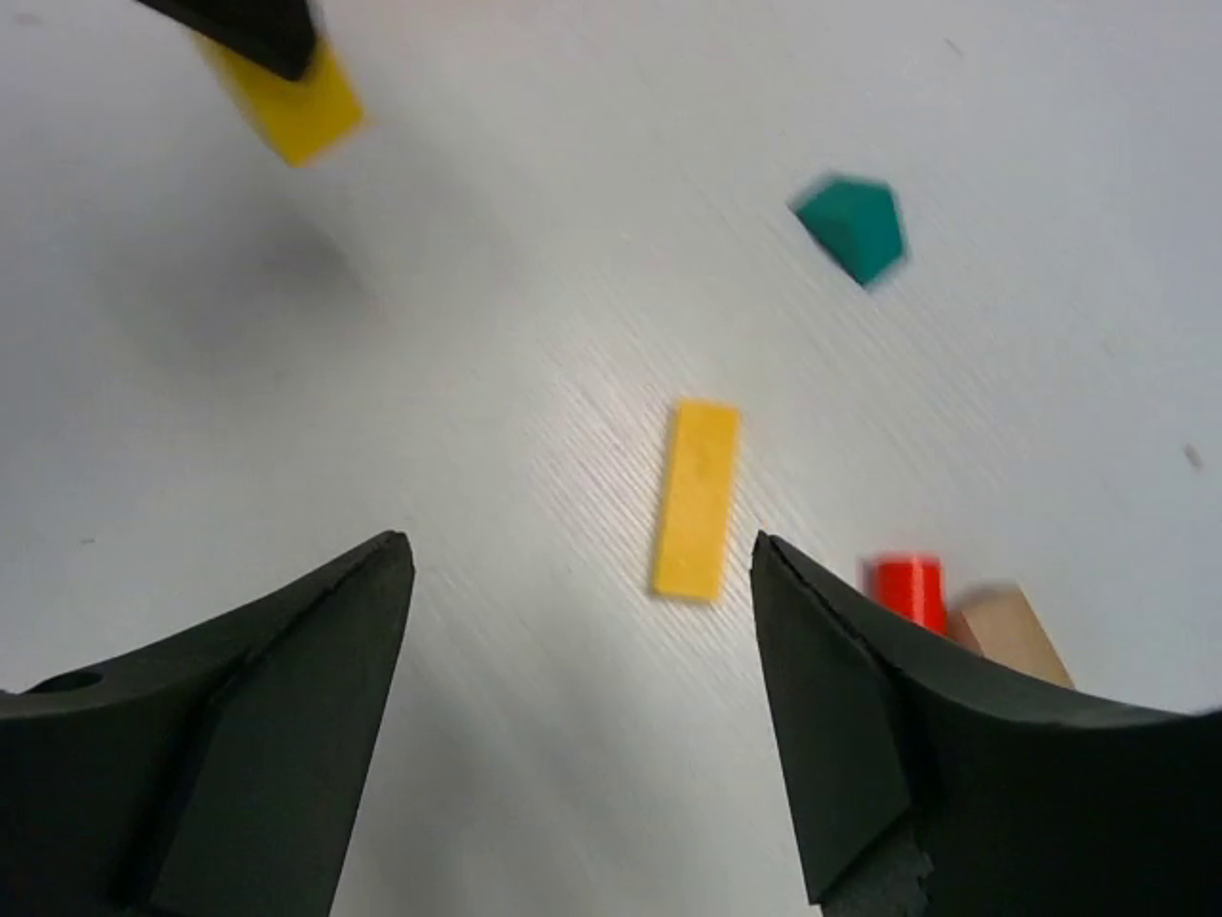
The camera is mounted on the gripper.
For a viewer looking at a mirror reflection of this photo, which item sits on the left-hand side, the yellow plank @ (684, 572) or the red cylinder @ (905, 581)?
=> the red cylinder
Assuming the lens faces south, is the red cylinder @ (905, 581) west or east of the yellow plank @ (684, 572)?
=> west
